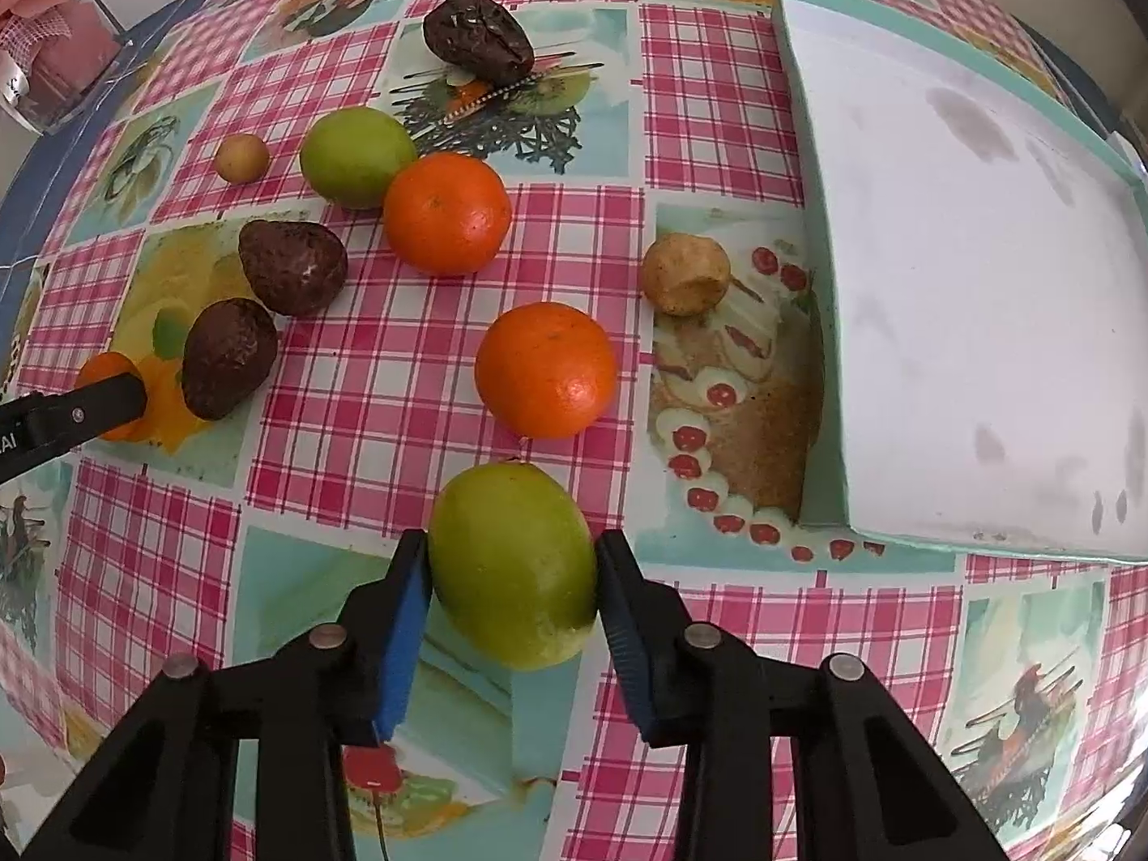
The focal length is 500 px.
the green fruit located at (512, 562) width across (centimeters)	3.5
